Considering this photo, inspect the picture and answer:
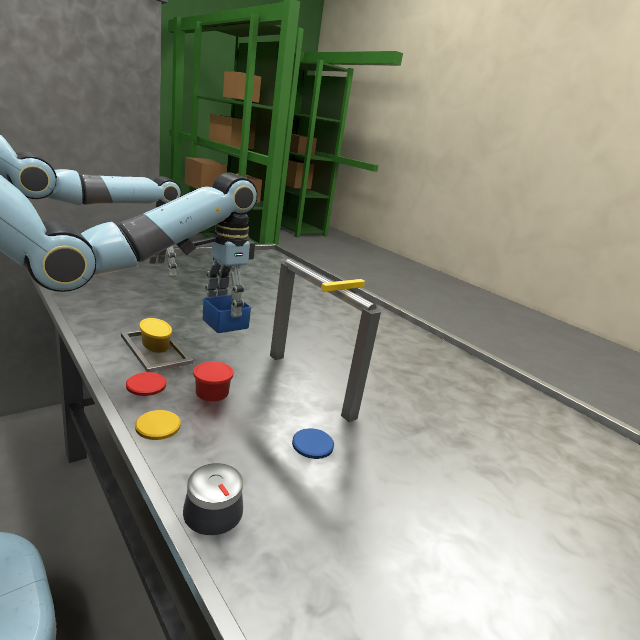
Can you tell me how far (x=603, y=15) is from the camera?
4112mm

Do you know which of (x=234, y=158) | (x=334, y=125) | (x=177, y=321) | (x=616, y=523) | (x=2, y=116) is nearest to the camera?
(x=616, y=523)

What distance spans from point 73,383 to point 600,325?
458.1 cm

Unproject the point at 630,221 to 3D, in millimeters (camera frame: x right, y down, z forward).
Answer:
(2831, -898, 4161)

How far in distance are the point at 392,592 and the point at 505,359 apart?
3.264 metres

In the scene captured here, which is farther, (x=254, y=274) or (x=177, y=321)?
(x=254, y=274)

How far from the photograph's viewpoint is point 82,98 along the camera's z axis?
6.107 feet

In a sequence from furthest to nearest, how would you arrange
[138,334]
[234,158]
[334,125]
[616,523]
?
[334,125]
[234,158]
[138,334]
[616,523]

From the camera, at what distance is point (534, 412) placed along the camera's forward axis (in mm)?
1244

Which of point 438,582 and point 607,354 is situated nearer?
point 438,582

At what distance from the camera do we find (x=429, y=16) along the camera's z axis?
5.494m

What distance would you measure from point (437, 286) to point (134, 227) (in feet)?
15.679

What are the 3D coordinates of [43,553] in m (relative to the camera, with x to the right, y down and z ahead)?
(-0.953, 0.805, 1.573)

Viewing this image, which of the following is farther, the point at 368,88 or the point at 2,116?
the point at 368,88

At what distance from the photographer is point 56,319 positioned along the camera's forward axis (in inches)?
49.86

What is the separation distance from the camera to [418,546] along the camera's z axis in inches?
30.50

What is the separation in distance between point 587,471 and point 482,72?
5220mm

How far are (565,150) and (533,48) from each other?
1.109 m

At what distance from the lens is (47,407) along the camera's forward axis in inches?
89.62

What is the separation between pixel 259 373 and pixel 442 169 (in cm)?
513.4

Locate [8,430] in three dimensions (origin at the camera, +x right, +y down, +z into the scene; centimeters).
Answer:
(-142.6, 50.6, 208.9)

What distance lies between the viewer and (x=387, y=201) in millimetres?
6403

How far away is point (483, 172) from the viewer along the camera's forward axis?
521.8 cm
